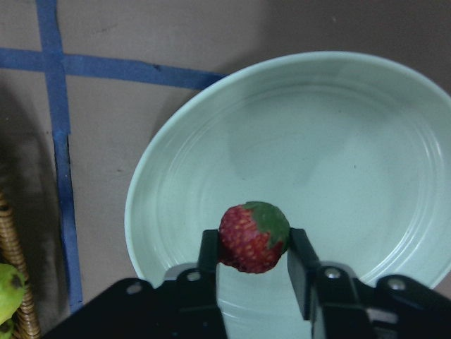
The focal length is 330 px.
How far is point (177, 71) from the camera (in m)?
0.165
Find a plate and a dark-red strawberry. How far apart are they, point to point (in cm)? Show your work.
Plate: pixel (335, 138), depth ≈ 18.0 cm
Dark-red strawberry: pixel (254, 229), depth ≈ 14.0 cm
Gap across the image ≈ 6.3 cm
Depth gap = 18.0 − 14.0 = 4.0 cm
Straight-line distance = √(gap across the image² + depth gap²) = √(6.3² + 4.0²) = 7.5 cm
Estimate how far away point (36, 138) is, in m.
0.179
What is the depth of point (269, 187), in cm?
19.2
